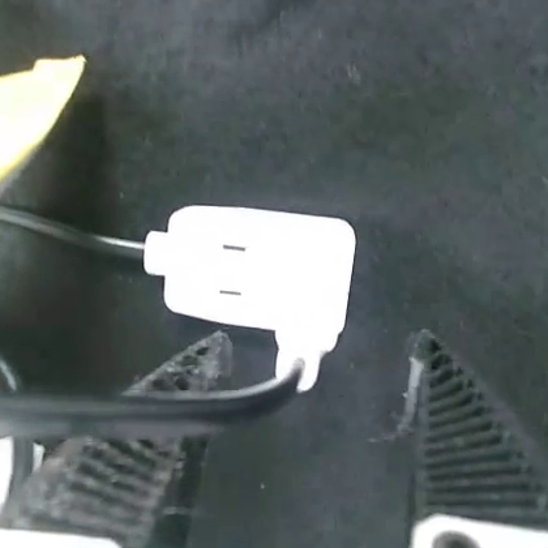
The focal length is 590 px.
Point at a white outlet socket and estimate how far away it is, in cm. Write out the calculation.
Location: (256, 270)
Edges: (164, 285), (346, 308)
Span in pixels = √((346 - 164)² + (308 - 285)²) = 183 px
Physical span ≈ 5.0 cm
Distance = focal length · physical span / span in pixels = 590 · 5.0 / 183 = 16.1 cm
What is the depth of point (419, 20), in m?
0.153
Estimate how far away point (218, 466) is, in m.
0.188
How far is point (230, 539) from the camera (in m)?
0.194
